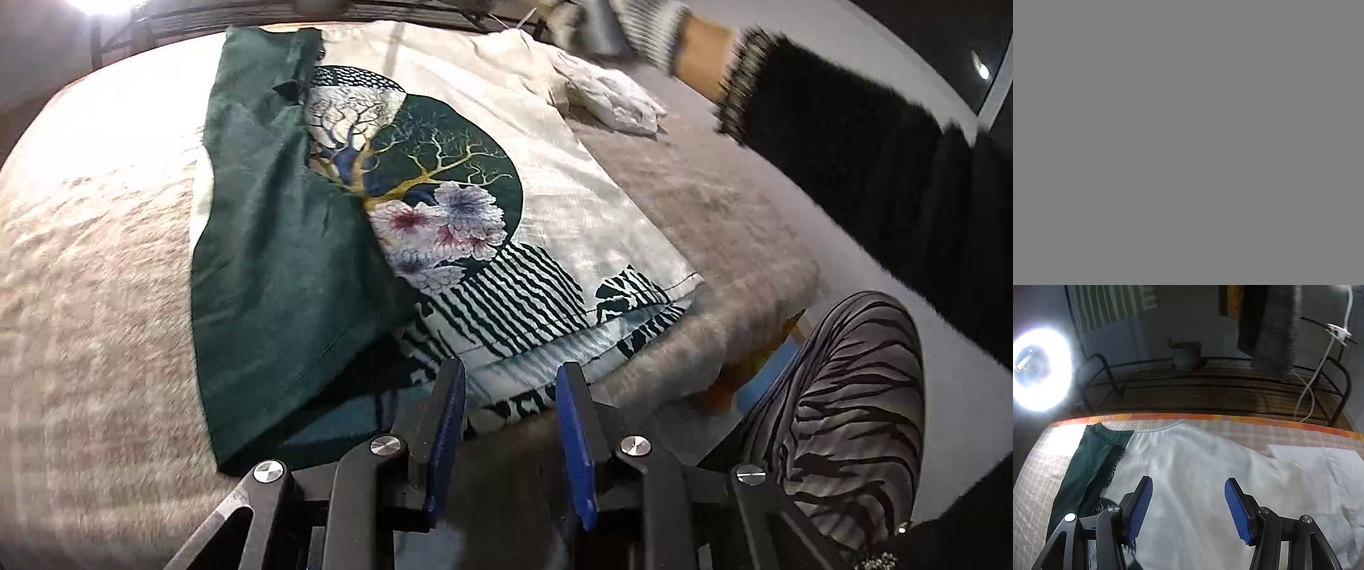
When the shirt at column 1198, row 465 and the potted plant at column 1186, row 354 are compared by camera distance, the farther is the potted plant.
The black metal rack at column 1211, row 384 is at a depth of 949 millimetres.
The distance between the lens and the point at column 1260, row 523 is 60 millimetres.
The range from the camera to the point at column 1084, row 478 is 244 millimetres.
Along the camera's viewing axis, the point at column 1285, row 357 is 375 millimetres out.
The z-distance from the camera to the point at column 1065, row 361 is 317 millimetres.
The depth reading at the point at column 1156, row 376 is 690 millimetres.
